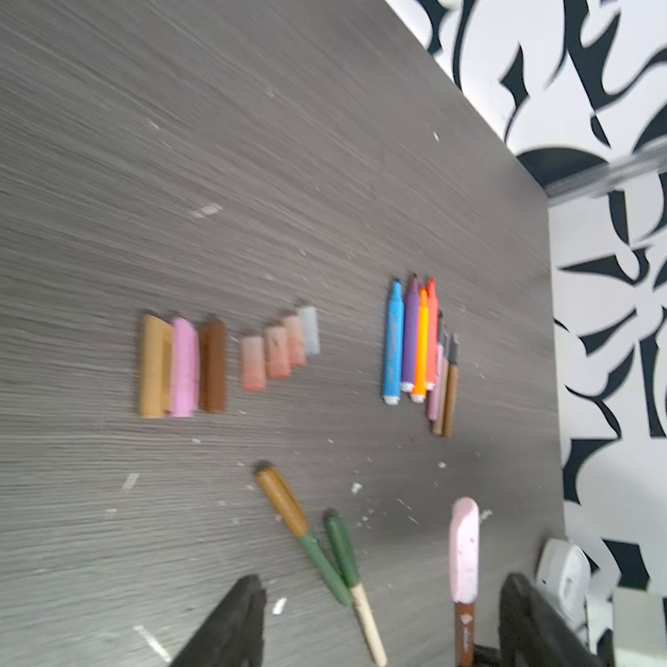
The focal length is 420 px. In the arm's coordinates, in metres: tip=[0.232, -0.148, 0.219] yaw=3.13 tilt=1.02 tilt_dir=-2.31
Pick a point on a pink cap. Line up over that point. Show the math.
Pink cap: at (466, 517)
Going straight down, the gripper lands at: (96, 522)
Offset right in the image ≈ 0.114 m
Offset up in the image ≈ 0.005 m
Image right, in the arm's axes = (cos(yaw), sin(yaw)) = (cos(3.13), sin(3.13)) = (-1.000, 0.012)
Image up, in the arm's axes = (-sin(yaw), cos(yaw)) = (-0.012, -1.000)
Move = offset right × image right + offset up × image up = 0.114 × (-1.000, 0.012) + 0.005 × (-0.012, -1.000) = (-0.114, -0.004) m
Target = tip + move = (0.232, -0.148) + (-0.114, -0.004) = (0.118, -0.152) m
Length of the move = √((-0.114)² + (-0.004)²) = 0.114 m
Lined up to begin with (within 0.02 m)? 0.114 ≥ 0.02, so no
